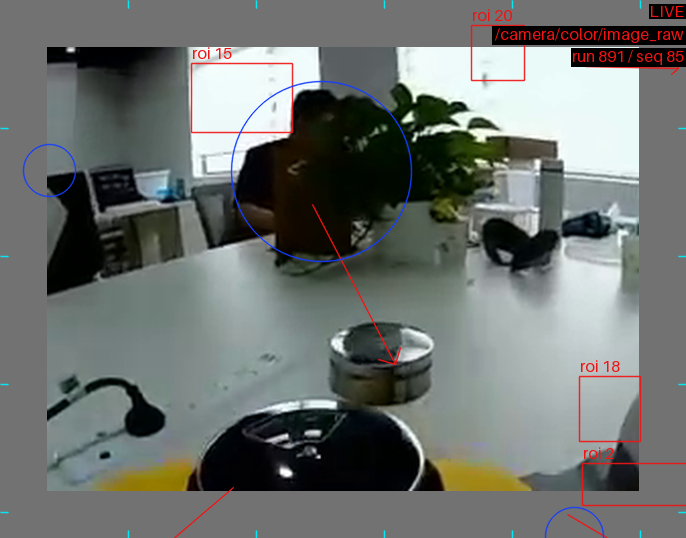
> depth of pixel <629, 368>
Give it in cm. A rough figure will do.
39
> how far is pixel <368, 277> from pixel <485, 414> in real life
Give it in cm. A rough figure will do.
47
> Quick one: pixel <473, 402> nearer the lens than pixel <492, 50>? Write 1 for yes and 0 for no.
1
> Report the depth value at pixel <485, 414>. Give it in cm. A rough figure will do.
35
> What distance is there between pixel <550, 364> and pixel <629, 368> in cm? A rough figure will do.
10
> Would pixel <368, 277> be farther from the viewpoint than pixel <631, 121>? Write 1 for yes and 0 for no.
0
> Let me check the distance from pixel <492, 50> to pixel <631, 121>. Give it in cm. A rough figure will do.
89
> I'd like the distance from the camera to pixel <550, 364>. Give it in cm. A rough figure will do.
43
